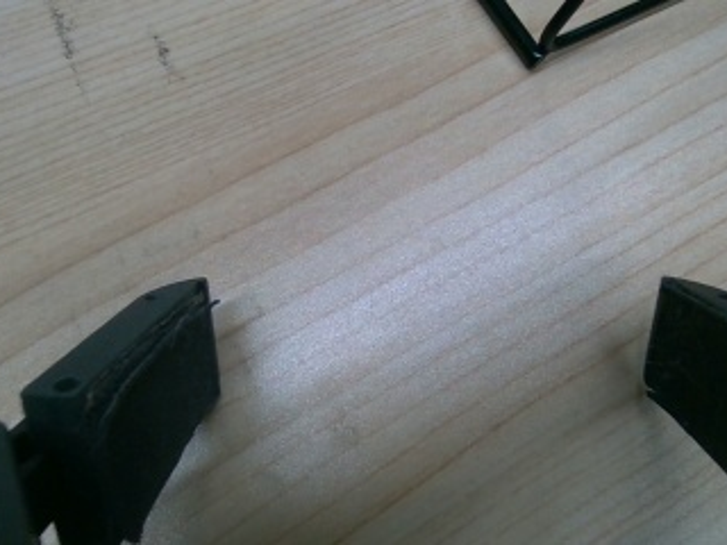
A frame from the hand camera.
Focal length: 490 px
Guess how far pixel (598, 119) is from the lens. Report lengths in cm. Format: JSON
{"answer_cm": 11.9}
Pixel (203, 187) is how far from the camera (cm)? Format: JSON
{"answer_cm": 11.6}
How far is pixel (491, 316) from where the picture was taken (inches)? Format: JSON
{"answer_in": 4.2}
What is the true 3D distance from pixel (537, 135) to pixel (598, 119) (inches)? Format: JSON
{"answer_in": 0.6}
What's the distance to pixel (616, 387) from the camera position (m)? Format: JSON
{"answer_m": 0.102}
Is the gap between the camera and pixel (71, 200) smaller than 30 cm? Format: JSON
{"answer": true}
